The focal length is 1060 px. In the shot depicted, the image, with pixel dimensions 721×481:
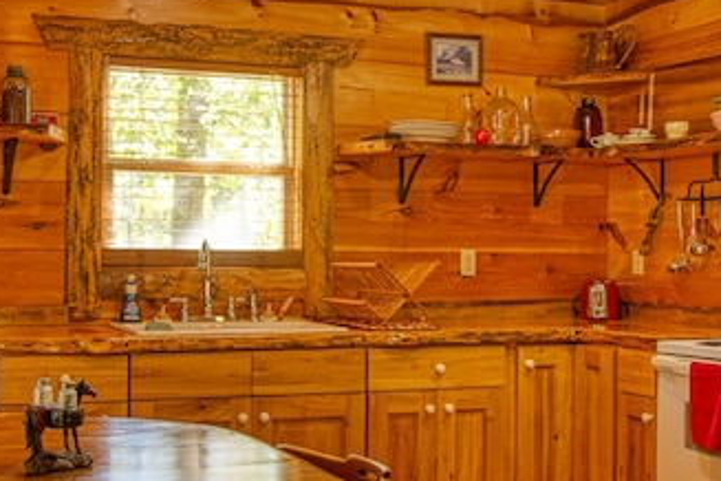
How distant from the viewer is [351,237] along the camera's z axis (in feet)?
15.0

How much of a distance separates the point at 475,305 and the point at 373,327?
28.8 inches

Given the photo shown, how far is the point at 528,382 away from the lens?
4.24 m

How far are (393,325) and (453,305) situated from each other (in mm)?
527

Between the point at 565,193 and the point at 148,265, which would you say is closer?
the point at 148,265

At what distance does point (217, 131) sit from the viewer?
171 inches

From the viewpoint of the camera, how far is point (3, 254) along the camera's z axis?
396 cm

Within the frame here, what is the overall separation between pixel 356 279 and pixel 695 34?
1.74 metres

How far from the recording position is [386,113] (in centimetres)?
463

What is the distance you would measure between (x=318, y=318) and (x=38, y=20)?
1653mm

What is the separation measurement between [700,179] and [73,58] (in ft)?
8.49

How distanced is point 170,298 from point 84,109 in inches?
32.4

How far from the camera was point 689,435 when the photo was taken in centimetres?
371

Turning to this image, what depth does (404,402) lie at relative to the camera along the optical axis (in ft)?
13.2

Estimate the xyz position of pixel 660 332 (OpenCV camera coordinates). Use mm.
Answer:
(1148, 353, 4280)

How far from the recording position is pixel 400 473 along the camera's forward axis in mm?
4017

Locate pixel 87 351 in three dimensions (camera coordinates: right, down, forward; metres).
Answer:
(-0.92, 0.38, 3.51)

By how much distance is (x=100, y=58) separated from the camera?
4100 millimetres

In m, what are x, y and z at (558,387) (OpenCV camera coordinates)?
(0.77, 0.57, 4.29)
